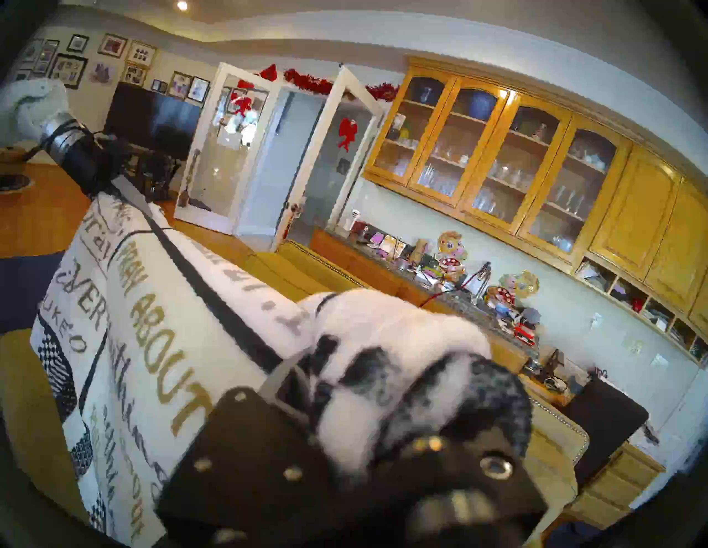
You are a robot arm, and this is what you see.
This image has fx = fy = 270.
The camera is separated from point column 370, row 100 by 7ft.
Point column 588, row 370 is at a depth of 6ft.
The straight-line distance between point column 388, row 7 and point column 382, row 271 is 7ft.
